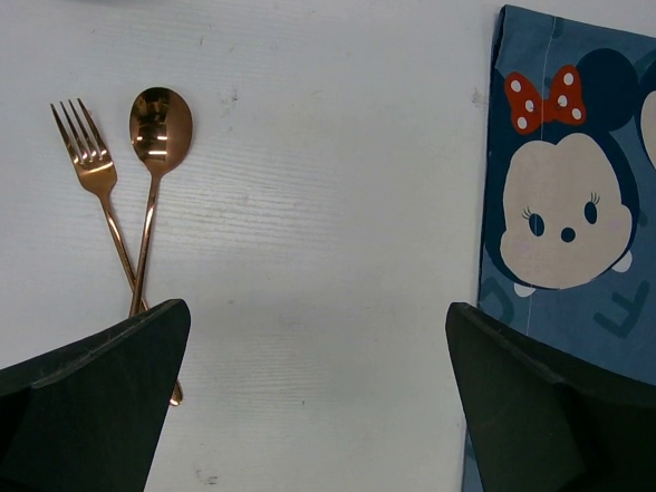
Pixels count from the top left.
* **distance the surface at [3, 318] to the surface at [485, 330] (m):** 0.305
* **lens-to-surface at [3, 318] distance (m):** 0.282
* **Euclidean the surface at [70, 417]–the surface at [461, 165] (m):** 0.321
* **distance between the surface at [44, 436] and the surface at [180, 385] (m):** 0.244
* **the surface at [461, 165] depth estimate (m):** 0.346
